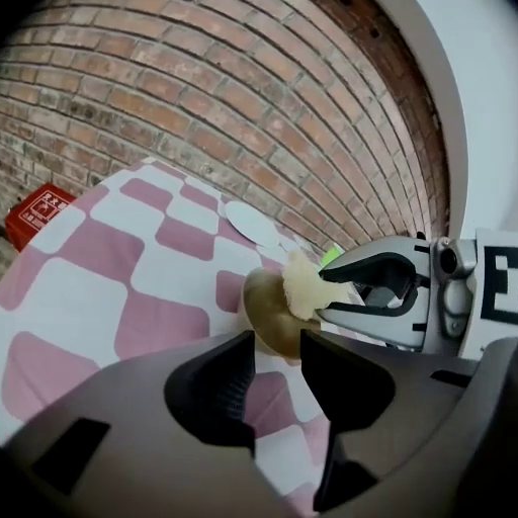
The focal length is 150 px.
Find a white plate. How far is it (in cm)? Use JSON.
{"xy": [250, 222], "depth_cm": 37.0}
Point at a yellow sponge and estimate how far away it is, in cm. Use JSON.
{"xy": [308, 293], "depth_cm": 14.0}
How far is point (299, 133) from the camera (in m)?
0.323
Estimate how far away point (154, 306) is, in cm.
12.1
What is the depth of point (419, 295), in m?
0.102
